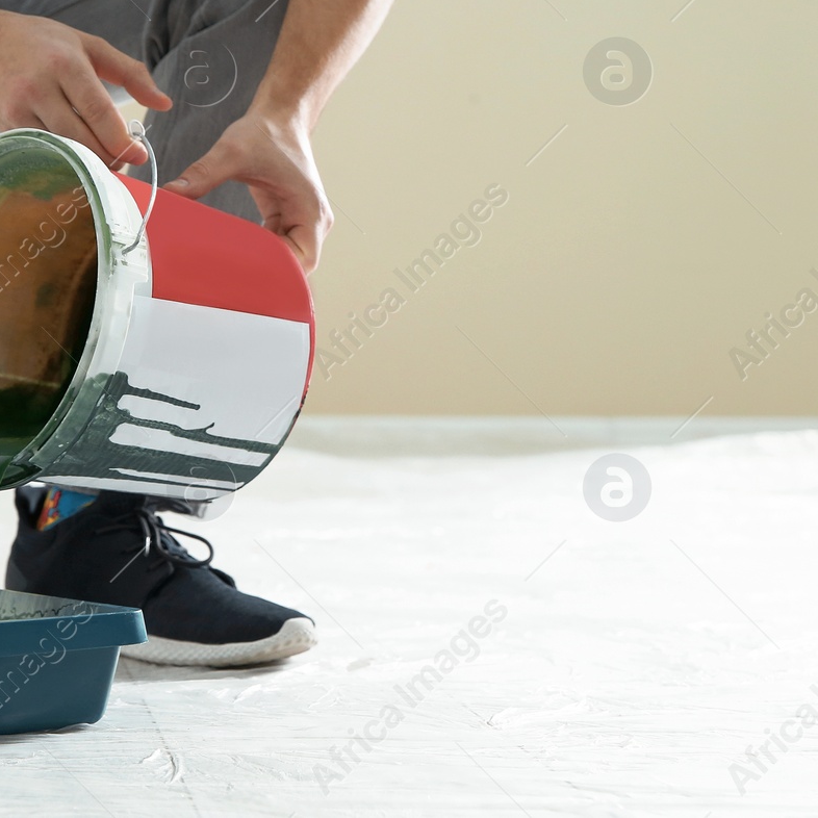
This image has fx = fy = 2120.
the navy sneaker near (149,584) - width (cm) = 11
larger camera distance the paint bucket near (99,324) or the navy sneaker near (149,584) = navy sneaker
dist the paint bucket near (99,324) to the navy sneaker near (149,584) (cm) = 42
